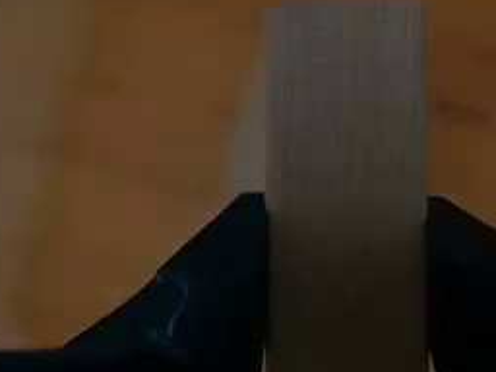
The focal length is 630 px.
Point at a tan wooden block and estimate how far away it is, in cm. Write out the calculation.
Position in the image: (343, 179)
Edge pixels: (271, 229), (424, 228)
Apparent size = √((424 - 271)² + (229 - 228)²) = 153 px
Physical size ≈ 2.3 cm
Depth = focal length · physical size / apparent size = 630 · 2.3 / 153 = 9.5 cm
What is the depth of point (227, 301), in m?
0.070
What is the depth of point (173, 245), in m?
0.212
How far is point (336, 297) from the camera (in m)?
0.093
